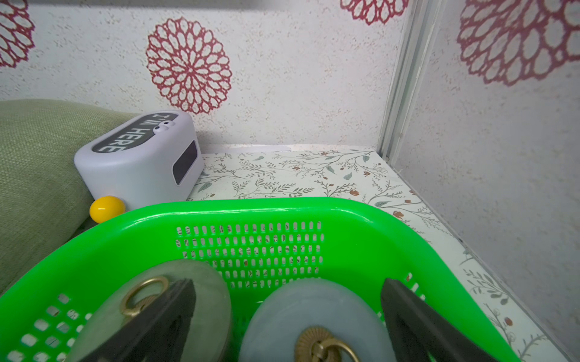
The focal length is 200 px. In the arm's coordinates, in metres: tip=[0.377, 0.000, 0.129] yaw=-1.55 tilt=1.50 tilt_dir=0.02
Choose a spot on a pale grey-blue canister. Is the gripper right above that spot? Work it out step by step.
Pale grey-blue canister: at (314, 313)
Spot straight below the gripper: (289, 322)
Gap right in the image ≈ 0.013 m
Gap up in the image ≈ 0.004 m
Image right, in the arm's axes = (cos(yaw), sin(yaw)) = (cos(-1.55), sin(-1.55)) = (0.021, -1.000)
Image up, in the arm's axes = (-sin(yaw), cos(yaw)) = (1.000, 0.021)
Move = gap right × image right + gap up × image up = 0.013 × (0.021, -1.000) + 0.004 × (1.000, 0.021) = (0.004, -0.013) m
Target = tip + move = (0.377, 0.000) + (0.004, -0.013) = (0.381, -0.013) m
Length of the move = √(0.004² + (-0.013)²) = 0.014 m
Lined up (within 0.02 m)? 0.014 < 0.02, so yes
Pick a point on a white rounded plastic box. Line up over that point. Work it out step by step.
White rounded plastic box: at (135, 169)
Spot straight below the gripper: (289, 322)
Gap right in the image ≈ -0.181 m
Gap up in the image ≈ 0.151 m
Image right, in the arm's axes = (cos(yaw), sin(yaw)) = (cos(-1.55), sin(-1.55)) = (0.021, -1.000)
Image up, in the arm's axes = (-sin(yaw), cos(yaw)) = (1.000, 0.021)
Move = gap right × image right + gap up × image up = -0.181 × (0.021, -1.000) + 0.151 × (1.000, 0.021) = (0.147, 0.184) m
Target = tip + move = (0.377, 0.000) + (0.147, 0.184) = (0.524, 0.184) m
Length of the move = √(0.147² + 0.184²) = 0.236 m
Lined up to begin with (within 0.02 m)? 0.236 ≥ 0.02, so no
